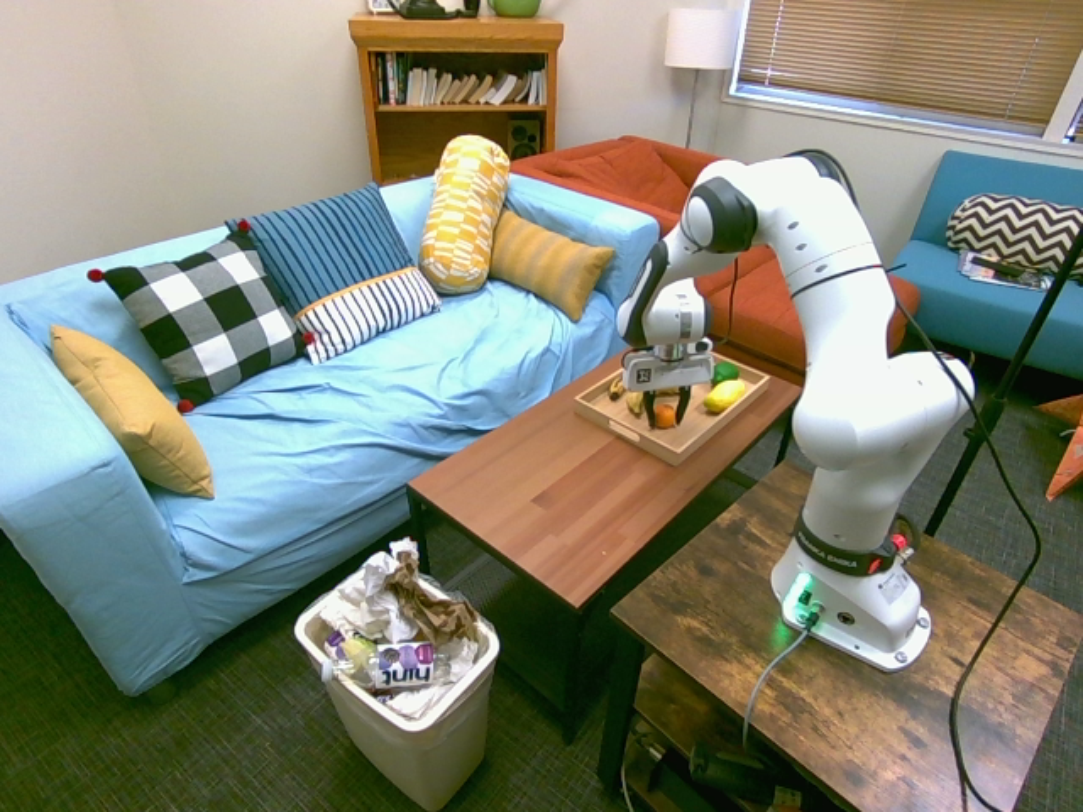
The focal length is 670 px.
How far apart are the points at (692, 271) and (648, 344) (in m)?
0.20
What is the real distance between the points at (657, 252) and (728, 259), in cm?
12.0
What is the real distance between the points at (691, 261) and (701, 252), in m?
0.03
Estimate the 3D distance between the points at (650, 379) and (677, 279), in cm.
32.4
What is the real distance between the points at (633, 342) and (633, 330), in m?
0.03
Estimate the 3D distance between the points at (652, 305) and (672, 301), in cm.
8.0
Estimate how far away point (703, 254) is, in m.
1.08
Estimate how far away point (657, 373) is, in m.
1.42
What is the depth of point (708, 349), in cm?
140.7
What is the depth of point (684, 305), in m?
1.26
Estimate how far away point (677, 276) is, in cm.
113.0
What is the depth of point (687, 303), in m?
1.26
